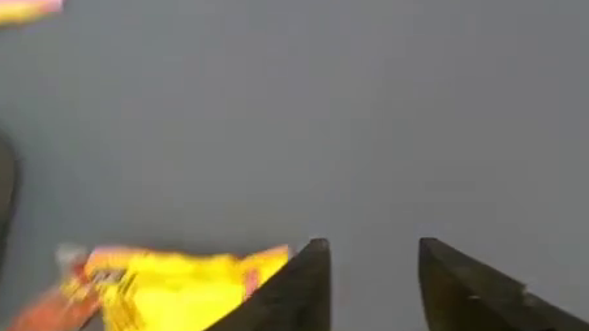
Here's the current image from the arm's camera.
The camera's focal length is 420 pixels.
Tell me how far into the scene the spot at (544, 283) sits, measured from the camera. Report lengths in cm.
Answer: 15.7 cm
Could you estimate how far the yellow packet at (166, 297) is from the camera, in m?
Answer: 0.168 m
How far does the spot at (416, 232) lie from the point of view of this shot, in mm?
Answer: 168 mm
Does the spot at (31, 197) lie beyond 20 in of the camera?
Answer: no
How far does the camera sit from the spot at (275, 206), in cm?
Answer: 17.9 cm
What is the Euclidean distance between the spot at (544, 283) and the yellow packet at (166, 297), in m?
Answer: 0.150 m
